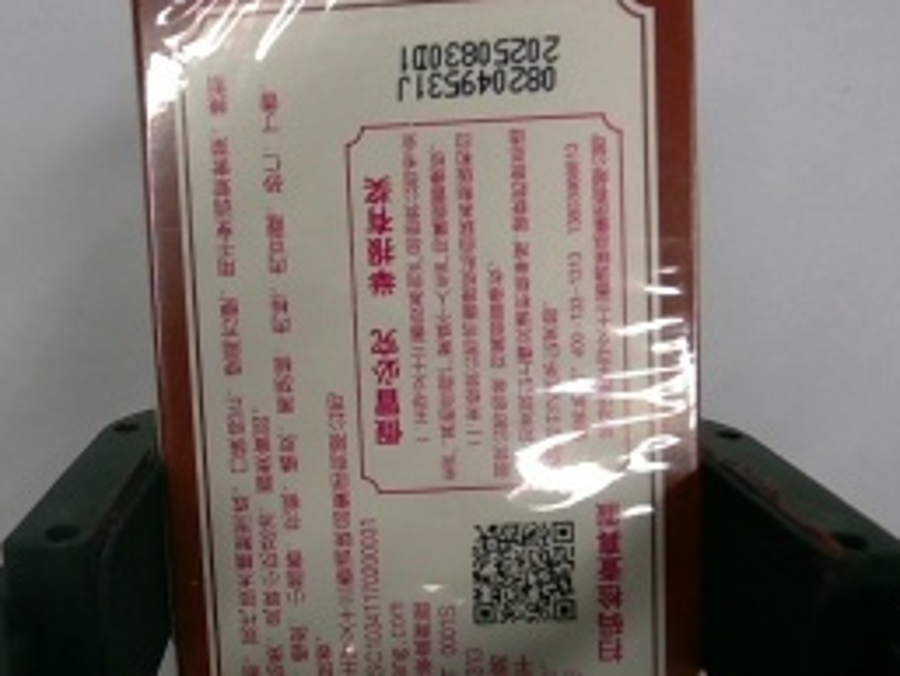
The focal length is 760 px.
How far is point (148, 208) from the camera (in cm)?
7.3
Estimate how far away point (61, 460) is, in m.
0.122
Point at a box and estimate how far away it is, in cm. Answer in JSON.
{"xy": [421, 152], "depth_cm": 7.1}
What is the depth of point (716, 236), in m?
0.118
